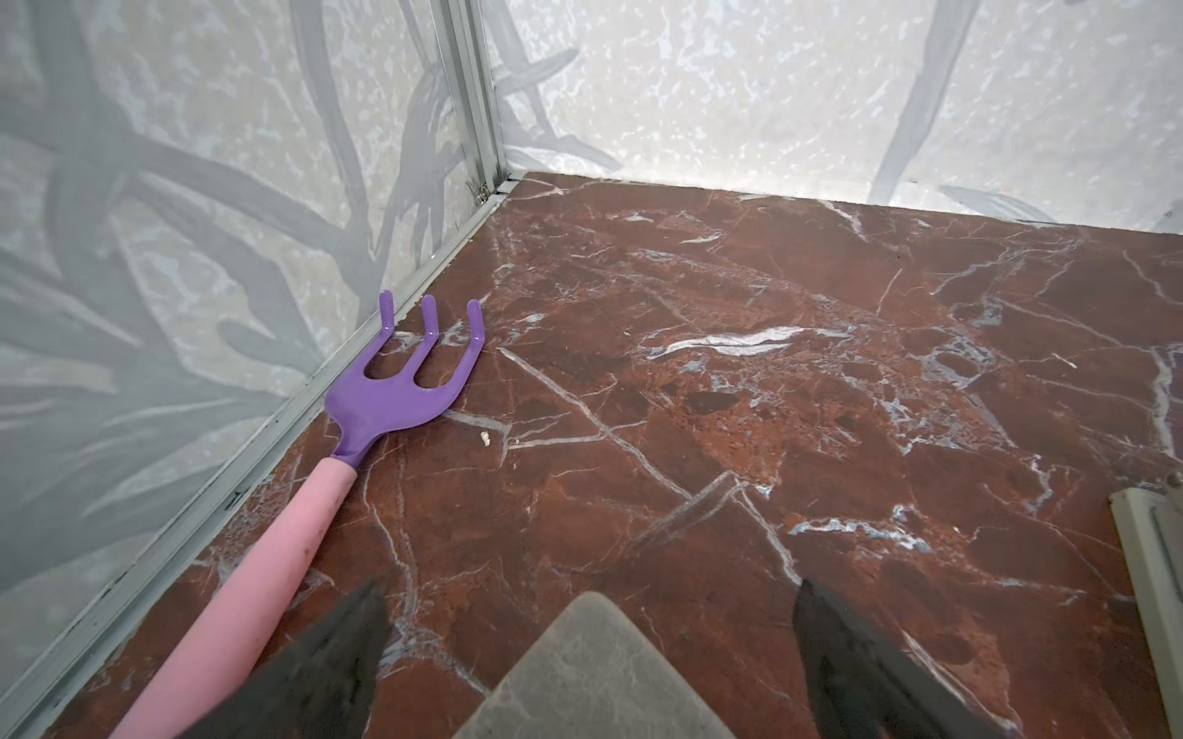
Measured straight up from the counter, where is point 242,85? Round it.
It's 12 cm up.
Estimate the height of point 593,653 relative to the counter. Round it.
It's 4 cm up.
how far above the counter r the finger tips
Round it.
The tips are 8 cm up.
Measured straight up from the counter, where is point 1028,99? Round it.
It's 7 cm up.
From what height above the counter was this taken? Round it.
It's 18 cm up.
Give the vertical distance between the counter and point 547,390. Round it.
Its height is 0 cm.
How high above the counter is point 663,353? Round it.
It's 0 cm up.
